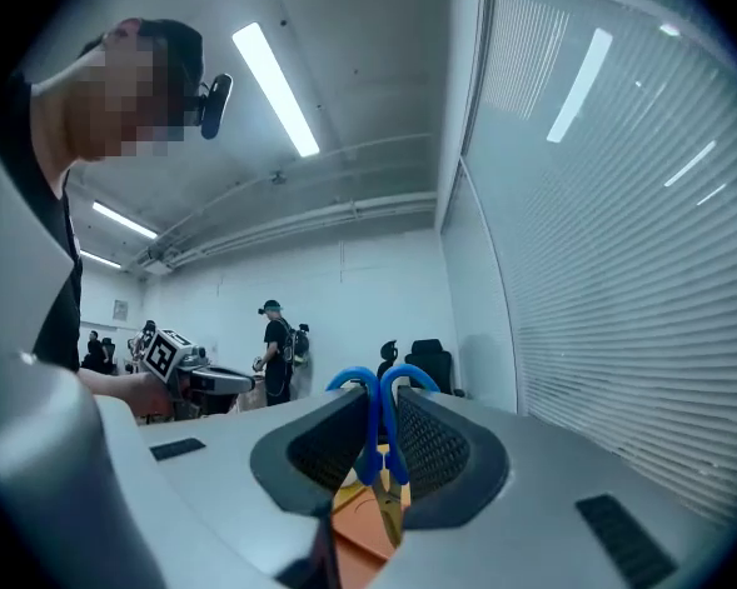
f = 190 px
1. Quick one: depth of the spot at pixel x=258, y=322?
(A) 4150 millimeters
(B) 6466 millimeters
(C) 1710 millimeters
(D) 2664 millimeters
D
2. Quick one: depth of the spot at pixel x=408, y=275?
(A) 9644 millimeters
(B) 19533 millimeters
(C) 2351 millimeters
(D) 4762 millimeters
C
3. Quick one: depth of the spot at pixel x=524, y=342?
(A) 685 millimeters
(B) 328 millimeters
A
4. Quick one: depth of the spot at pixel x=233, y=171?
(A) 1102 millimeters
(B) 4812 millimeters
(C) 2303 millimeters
C
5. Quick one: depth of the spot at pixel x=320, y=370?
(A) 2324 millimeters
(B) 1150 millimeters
A
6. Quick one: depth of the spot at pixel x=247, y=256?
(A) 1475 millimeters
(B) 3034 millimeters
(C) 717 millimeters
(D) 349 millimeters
B
